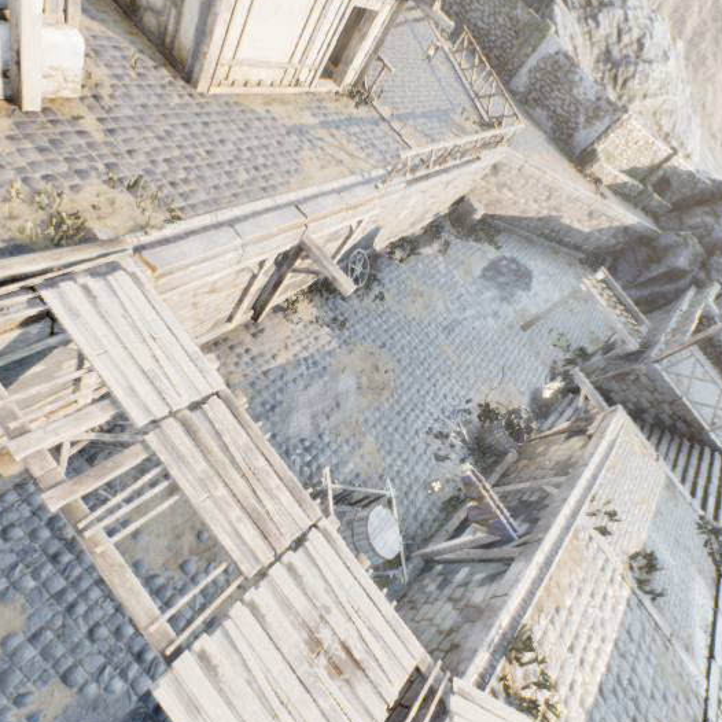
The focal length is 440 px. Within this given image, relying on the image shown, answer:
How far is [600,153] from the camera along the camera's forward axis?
23.5 metres

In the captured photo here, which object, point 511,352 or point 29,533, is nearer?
point 29,533

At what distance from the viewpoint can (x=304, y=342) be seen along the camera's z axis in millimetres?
11708

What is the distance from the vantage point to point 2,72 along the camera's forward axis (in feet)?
20.6

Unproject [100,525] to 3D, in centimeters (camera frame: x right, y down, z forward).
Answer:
(-259, 164, 436)

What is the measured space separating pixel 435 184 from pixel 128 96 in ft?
28.9

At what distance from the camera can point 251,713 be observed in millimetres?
4178

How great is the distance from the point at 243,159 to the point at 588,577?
10.4 m

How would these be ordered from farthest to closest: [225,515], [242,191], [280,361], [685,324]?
[685,324], [280,361], [242,191], [225,515]

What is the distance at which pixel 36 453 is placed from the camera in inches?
174

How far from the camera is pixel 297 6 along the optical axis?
923 cm

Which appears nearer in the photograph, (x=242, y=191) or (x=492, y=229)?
(x=242, y=191)

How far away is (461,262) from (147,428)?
14320mm

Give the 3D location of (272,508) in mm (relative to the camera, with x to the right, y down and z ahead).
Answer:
(-1070, 1788, 5293)

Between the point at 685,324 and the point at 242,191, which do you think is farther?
the point at 685,324

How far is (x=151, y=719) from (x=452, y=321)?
525 inches

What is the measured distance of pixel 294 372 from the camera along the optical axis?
36.2 ft

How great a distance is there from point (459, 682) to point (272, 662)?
2521 mm

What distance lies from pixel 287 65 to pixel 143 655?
12168 mm

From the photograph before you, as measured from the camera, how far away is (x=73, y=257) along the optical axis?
5.64 metres

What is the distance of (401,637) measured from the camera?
5337 millimetres

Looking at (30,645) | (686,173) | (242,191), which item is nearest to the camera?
(30,645)

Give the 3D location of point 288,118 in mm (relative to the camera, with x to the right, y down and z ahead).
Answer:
(-1720, -5785, 10582)
